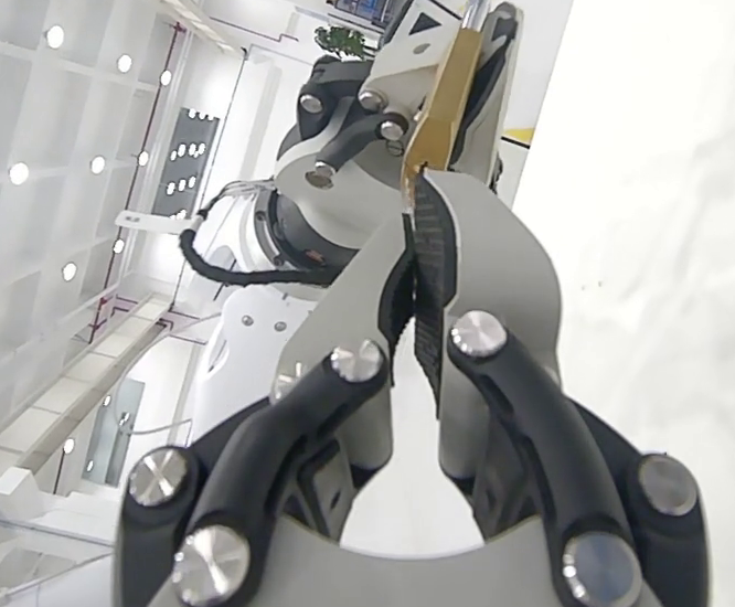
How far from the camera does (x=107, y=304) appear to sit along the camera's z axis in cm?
685.6

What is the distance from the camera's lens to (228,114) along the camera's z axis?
20.966 ft

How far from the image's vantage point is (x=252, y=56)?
621.5 centimetres

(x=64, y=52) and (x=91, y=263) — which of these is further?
(x=91, y=263)

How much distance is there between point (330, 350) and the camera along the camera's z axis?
92mm

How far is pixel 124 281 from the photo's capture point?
687.5 cm

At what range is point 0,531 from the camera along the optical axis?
193.79 inches

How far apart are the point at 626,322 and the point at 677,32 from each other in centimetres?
22.3

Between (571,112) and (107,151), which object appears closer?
(571,112)

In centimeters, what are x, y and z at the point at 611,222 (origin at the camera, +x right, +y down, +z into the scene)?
(19.5, -6.4, 40.4)

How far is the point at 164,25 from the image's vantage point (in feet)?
19.83

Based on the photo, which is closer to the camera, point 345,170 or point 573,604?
point 573,604

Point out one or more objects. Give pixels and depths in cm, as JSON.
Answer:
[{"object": "padlock", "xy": [449, 93], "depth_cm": 13.5}]

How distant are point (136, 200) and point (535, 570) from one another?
7311mm

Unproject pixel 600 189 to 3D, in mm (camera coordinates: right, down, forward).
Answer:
(199, -96, 428)

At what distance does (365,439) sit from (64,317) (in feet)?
23.64

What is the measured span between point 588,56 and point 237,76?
21.679ft

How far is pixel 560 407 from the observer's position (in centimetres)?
7.8
